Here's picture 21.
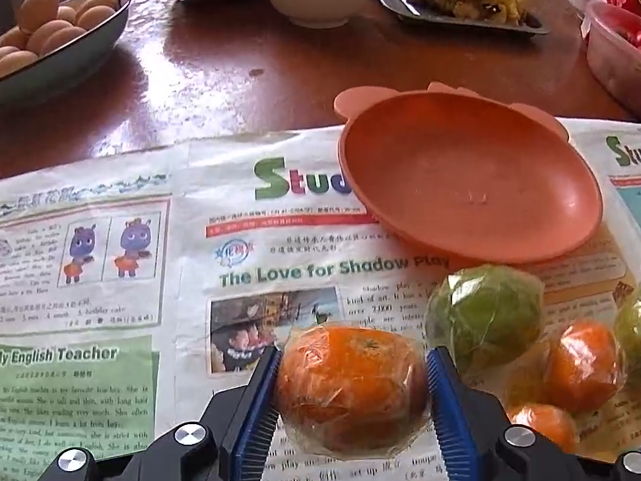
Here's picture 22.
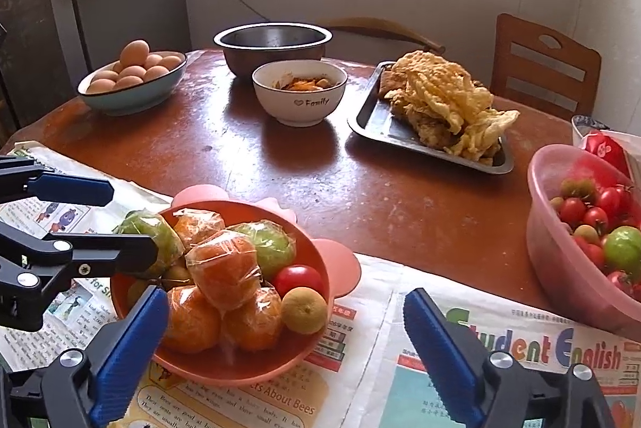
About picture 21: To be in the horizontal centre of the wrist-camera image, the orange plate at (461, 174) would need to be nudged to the left.
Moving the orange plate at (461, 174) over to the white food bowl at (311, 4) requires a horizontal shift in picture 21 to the left.
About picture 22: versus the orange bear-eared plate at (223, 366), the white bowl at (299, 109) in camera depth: farther
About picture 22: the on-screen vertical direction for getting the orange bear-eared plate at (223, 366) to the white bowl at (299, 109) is up
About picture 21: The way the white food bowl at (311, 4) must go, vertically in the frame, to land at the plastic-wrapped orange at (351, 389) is down.
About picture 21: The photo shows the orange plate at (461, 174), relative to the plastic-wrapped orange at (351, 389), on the right.
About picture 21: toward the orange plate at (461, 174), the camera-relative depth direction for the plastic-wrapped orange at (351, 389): farther
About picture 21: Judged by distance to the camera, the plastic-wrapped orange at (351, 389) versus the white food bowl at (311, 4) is closer.
